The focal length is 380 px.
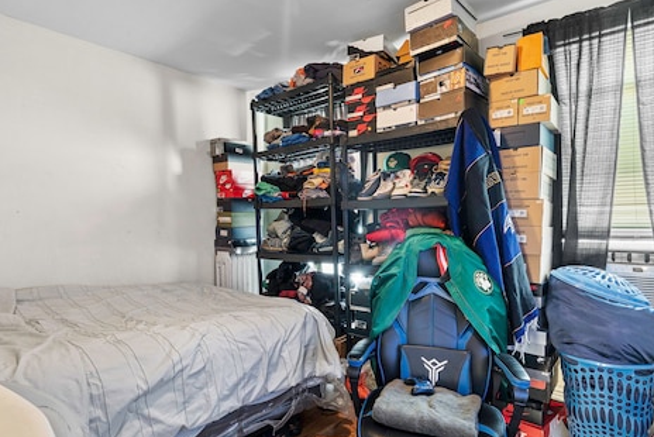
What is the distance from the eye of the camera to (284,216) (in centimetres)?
314

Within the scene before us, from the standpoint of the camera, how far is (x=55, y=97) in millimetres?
2529

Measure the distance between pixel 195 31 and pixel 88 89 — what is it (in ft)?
3.01

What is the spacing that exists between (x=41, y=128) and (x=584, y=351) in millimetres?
3453

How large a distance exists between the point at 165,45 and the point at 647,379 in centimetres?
349

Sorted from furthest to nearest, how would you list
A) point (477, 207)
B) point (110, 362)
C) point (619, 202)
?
point (619, 202) → point (477, 207) → point (110, 362)

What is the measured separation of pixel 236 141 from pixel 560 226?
2600mm

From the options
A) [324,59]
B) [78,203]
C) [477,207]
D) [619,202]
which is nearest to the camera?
[477,207]

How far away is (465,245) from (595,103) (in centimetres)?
121

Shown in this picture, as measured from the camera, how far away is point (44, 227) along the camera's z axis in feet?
8.05

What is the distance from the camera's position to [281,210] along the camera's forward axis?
3451 mm

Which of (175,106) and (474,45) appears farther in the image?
(175,106)

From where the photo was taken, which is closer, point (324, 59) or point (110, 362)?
point (110, 362)

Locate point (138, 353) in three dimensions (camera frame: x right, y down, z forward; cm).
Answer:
(-74, 52, 140)

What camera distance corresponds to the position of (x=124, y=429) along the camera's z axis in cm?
129

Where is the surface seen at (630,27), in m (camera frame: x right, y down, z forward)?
(1.62, -1.02, 2.15)

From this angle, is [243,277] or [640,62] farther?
[243,277]

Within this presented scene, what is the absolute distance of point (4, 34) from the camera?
90.5 inches

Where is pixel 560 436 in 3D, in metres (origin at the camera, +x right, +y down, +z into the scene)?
(1.23, 1.16, 2.05)

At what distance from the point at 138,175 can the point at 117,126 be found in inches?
16.0

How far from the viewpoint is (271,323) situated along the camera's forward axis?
1.86 m

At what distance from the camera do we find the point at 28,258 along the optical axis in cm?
237

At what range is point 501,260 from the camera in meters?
1.85
